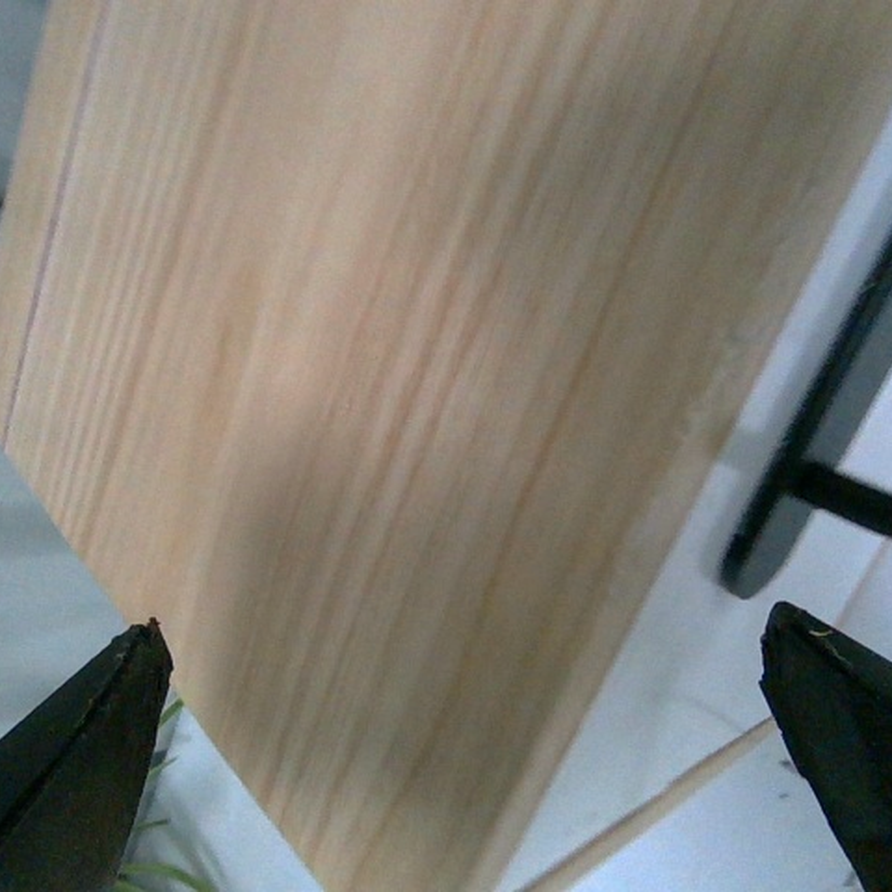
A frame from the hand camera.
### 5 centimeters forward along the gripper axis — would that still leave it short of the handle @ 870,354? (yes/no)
No

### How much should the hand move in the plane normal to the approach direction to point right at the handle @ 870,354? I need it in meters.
right by 0.066, then up by 0.027

